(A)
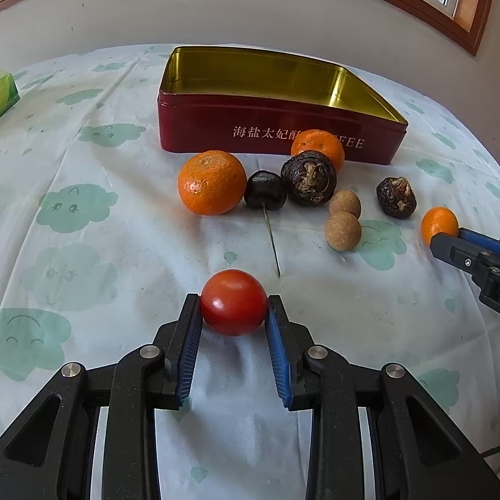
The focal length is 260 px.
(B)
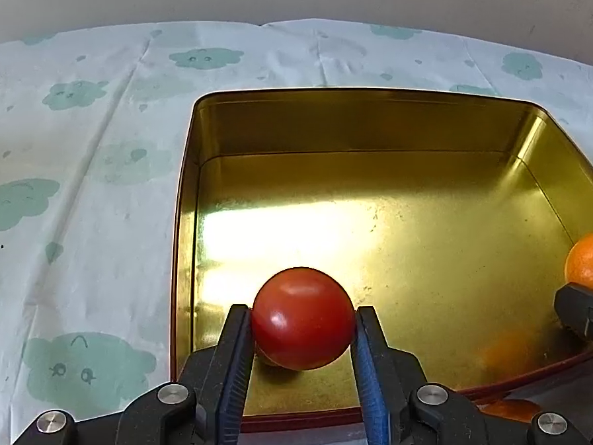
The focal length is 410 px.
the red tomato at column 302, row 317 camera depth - 0.103 m
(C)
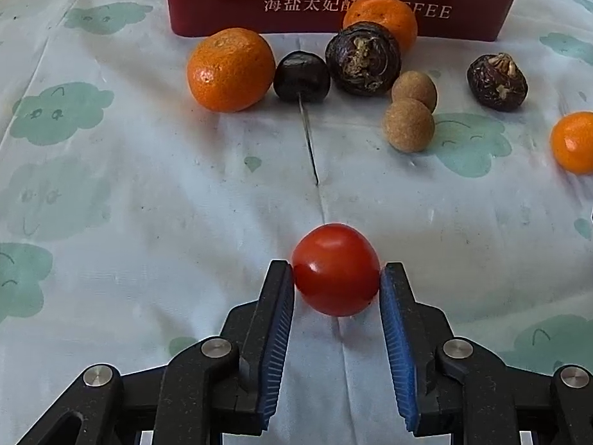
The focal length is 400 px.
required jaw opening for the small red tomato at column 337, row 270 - 0.026 m
